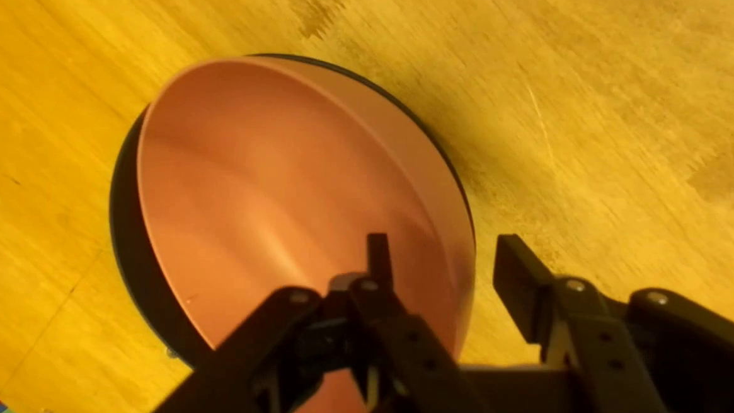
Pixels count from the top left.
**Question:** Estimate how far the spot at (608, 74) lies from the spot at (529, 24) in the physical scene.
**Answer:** Around 48 mm.

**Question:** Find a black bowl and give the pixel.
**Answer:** (135, 257)

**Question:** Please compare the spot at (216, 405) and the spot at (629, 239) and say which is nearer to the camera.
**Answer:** The spot at (216, 405) is nearer the lens.

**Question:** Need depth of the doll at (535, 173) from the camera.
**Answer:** I don't see any doll in this image.

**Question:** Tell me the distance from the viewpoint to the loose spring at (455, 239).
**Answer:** I can't answer that: there isn't a loose spring in the photo.

